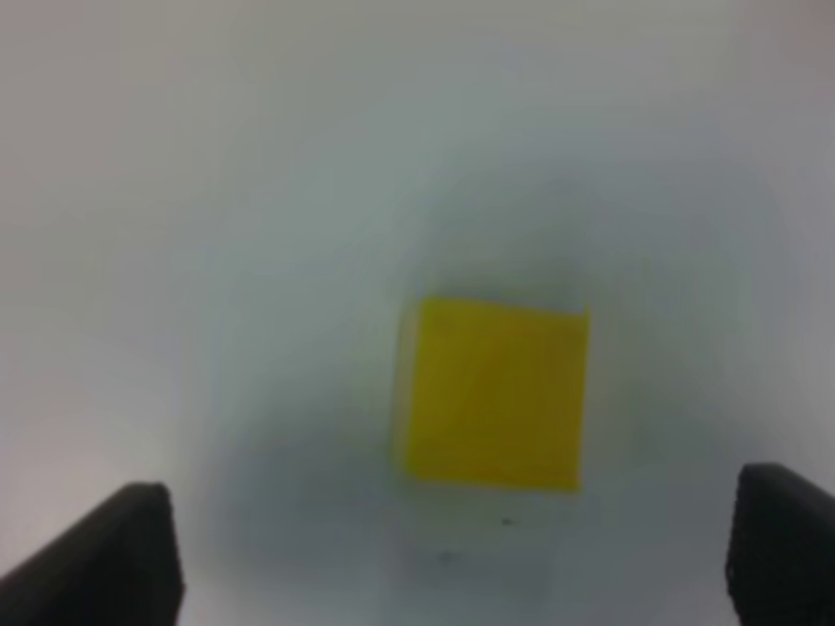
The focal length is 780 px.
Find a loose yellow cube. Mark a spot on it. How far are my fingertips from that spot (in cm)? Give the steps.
Where the fingertips would meet: at (445, 519), depth ≈ 12.0 cm
Loose yellow cube: at (493, 391), depth ≈ 16.7 cm
Ahead = object depth - fingertip depth = 16.7 - 12.0 = 4.7 cm
Right of the fingertips ≈ 1.2 cm
Down from the fingertips ≈ -1.5 cm
Distance = sqrt(ahead^2 + right^2 + down^2) = sqrt(4.7^2 + 1.2^2 + (-1.5)^2) = 5.1 cm
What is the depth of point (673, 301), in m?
0.217
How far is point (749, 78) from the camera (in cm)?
22.6
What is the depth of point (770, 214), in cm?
22.3
